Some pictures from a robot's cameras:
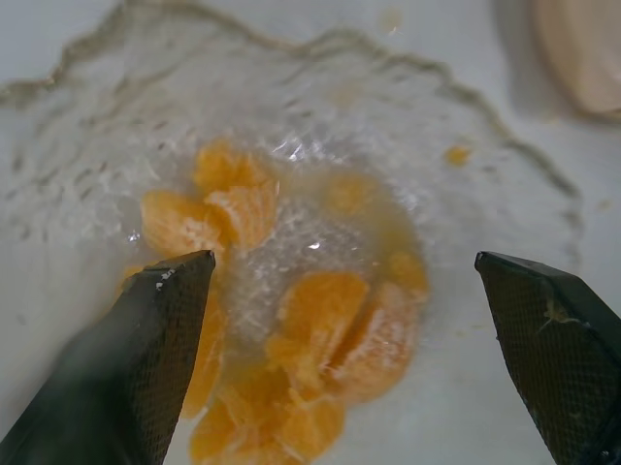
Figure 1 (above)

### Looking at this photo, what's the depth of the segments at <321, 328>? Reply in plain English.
The depth of the segments at <321, 328> is 13.7 cm.

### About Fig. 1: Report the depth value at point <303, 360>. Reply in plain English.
The depth of point <303, 360> is 13.5 cm.

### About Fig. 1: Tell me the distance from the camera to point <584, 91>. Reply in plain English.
By my estimate, point <584, 91> is 16.8 cm from the camera.

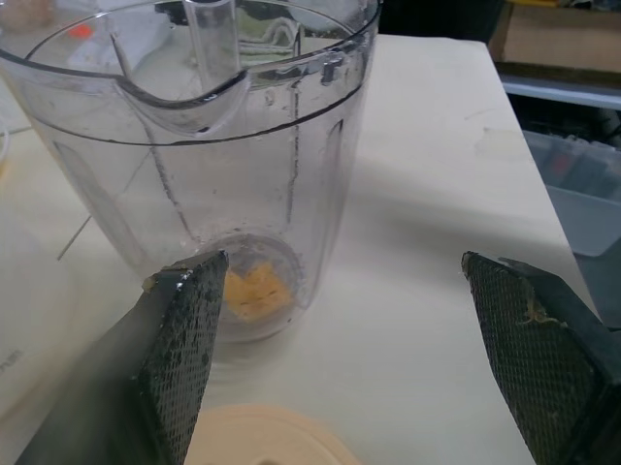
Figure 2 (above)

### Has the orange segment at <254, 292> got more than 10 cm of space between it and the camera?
Yes

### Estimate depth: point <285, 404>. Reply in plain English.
The z-distance from the camera to point <285, 404> is 20.4 cm.

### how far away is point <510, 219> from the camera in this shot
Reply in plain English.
In camera coordinates, point <510, 219> has a depth of 31.0 cm.

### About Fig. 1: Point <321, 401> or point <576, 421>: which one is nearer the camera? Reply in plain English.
Point <321, 401> and point <576, 421> differ in depth, and the closer of them is point <576, 421>.

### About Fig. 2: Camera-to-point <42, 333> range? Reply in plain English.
From where the picture was taken, point <42, 333> is about 20.0 cm away.

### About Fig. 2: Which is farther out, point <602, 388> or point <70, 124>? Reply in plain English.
Seen from the camera, of point <602, 388> and point <70, 124> the further one is point <70, 124>.

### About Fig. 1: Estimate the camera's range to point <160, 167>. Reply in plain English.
The photo places point <160, 167> at a depth of 13.9 cm.

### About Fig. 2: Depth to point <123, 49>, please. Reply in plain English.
The distance from the camera to point <123, 49> comes out to 16.6 cm.

